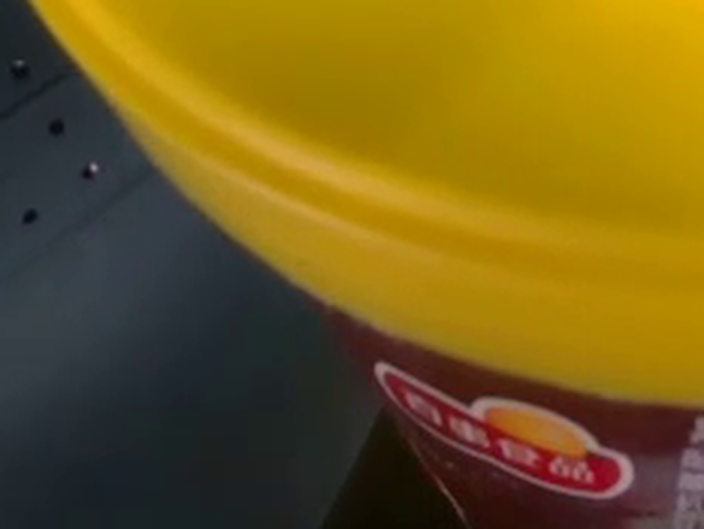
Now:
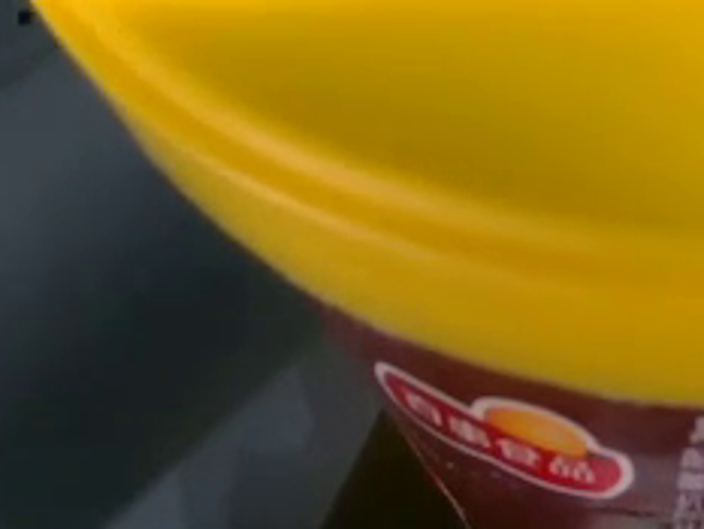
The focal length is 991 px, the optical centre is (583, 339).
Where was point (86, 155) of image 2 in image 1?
[201, 266]
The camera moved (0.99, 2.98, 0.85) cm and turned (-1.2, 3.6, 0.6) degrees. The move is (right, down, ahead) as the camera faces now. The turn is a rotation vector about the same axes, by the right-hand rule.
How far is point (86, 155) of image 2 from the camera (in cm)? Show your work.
Match in image 1: (201, 266)
Lens distortion: small
With the camera's turn undone = (201, 266) rotated by (1.2, -3.6, -0.6) degrees = (126, 247)
Disparity in y = 247 − 155 = 92 px
Pixels from centre = 247 − 339 = -92 px
Depth = (focal length × move down − pixels from centre × move ahead) / disparity = (991 × 2.98 − (-92) × 0.85) / 92 = (2953.18 − (-78.2)) / 92 = 3031.38 / 92 = 32.9 cm
